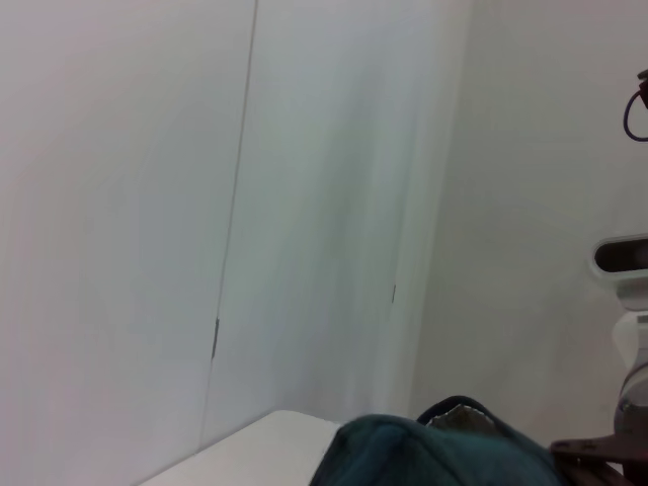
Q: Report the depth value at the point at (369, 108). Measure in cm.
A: The camera is separated from the point at (369, 108) by 101.5 centimeters.
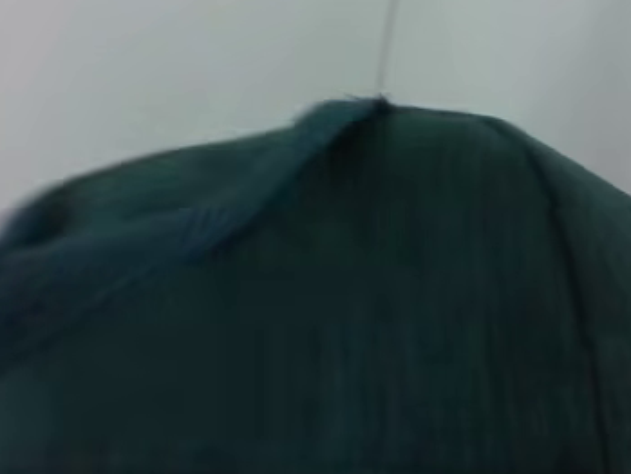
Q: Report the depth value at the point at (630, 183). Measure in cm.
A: The camera is separated from the point at (630, 183) by 112.9 centimeters.
